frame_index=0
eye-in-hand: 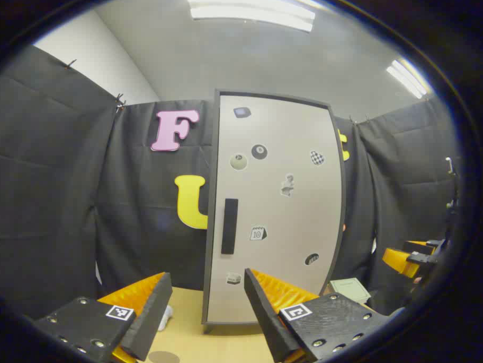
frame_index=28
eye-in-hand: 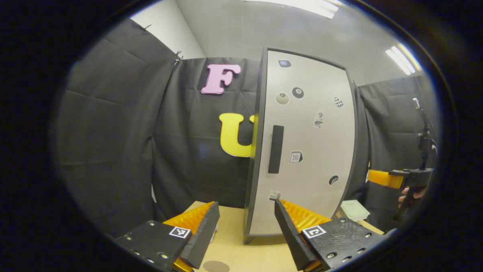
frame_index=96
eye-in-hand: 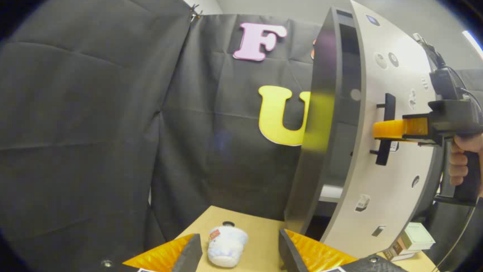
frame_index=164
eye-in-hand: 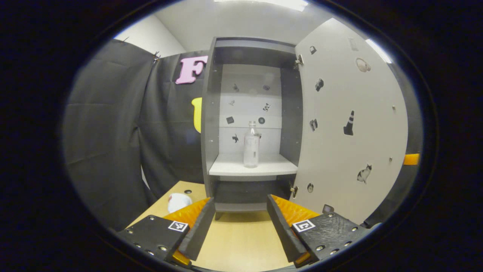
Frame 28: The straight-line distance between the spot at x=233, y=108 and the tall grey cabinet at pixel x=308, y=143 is 25.6 inches.
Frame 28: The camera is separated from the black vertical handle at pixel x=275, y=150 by 13.8 inches.
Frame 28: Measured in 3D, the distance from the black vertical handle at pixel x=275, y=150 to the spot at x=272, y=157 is 1.0 inches.
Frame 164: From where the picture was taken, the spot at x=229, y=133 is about 28.0 inches away.
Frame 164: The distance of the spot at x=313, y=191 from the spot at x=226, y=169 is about 13.0 inches.
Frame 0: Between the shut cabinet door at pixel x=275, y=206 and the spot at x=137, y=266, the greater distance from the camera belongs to the spot at x=137, y=266.
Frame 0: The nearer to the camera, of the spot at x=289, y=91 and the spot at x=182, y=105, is the spot at x=182, y=105.
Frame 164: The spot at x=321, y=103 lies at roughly 12.0 inches from the camera.
